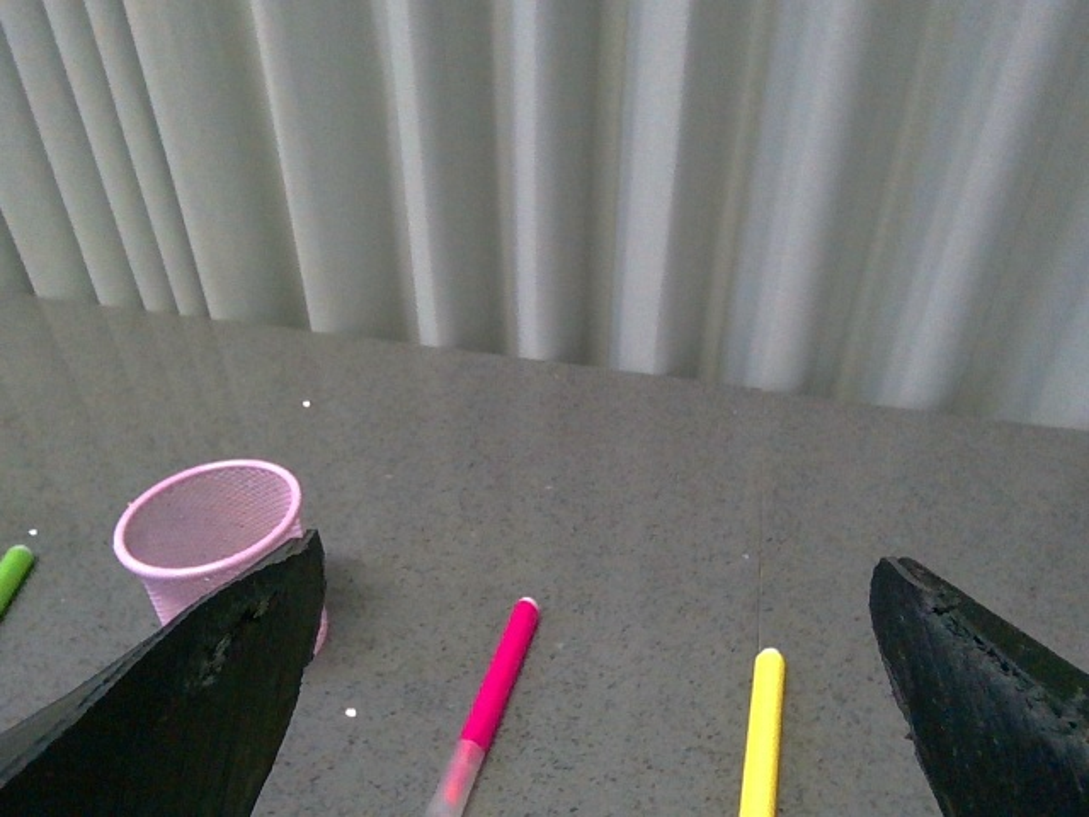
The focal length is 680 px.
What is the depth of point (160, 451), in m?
0.559
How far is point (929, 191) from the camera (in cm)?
55.1
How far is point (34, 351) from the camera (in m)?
0.716
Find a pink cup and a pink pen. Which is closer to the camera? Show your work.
Pink cup: pixel (213, 518), depth ≈ 38.5 cm
Pink pen: pixel (460, 778), depth ≈ 31.6 cm
Depths: 31.6 < 38.5
Closer: pink pen
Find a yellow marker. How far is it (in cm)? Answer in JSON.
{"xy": [769, 671], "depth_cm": 36.1}
